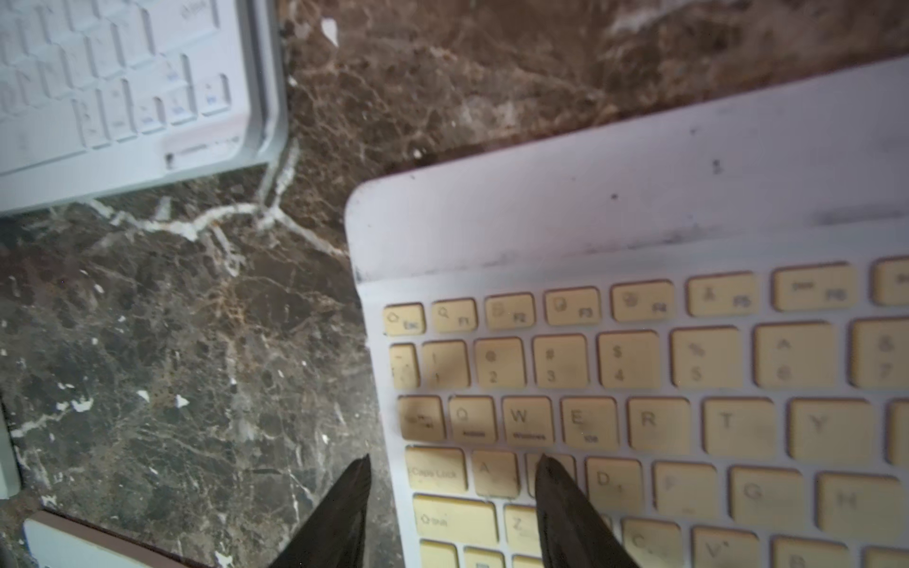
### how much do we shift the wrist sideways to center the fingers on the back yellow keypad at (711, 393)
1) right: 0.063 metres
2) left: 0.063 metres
1

